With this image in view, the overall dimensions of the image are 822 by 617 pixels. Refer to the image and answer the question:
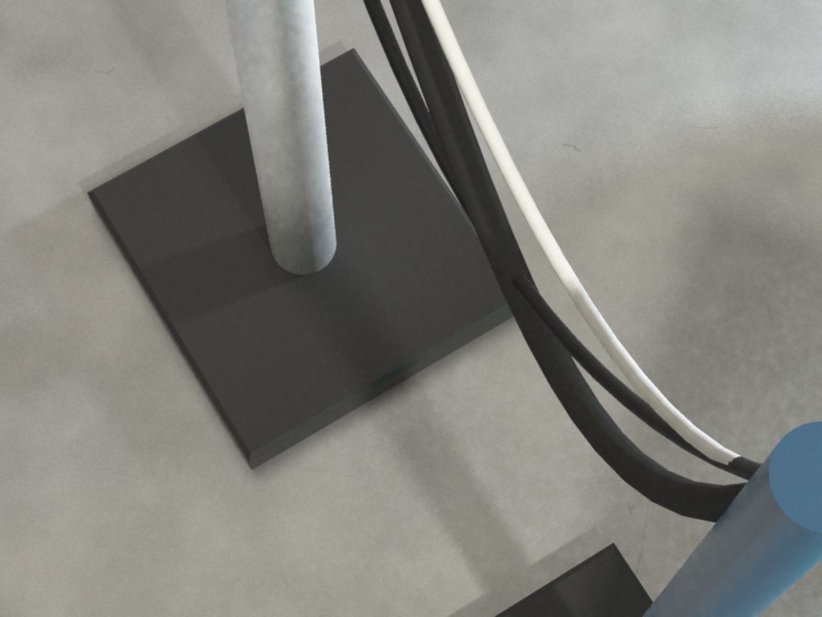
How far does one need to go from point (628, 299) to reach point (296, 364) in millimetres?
127

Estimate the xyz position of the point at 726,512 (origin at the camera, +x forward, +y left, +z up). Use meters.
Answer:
(0.313, -0.057, -0.037)

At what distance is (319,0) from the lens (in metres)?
0.686

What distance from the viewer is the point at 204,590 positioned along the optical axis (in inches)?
23.86

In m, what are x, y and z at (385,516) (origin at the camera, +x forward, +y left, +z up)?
(0.615, 0.009, -0.074)

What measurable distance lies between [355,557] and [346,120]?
16.5 cm

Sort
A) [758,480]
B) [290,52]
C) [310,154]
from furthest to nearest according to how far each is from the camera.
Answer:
[310,154] → [290,52] → [758,480]

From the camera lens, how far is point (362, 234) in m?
0.636

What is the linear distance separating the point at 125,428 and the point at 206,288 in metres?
0.059

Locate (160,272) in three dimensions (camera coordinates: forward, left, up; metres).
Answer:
(0.630, 0.092, 0.013)

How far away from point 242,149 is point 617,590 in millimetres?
213

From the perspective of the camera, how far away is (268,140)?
1.722 ft

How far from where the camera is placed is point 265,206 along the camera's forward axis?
58.5 cm

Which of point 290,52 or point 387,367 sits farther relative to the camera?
point 387,367

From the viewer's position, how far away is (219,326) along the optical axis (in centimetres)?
62.3

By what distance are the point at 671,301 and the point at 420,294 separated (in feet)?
0.313

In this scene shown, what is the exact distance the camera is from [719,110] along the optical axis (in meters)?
0.670

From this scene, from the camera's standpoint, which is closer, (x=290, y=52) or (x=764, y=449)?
(x=290, y=52)

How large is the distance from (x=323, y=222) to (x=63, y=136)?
0.131 metres

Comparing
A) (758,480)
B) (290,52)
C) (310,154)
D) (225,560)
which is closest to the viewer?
(758,480)

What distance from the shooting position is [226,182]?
642mm

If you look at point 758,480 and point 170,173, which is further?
point 170,173

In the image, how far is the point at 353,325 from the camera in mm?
624
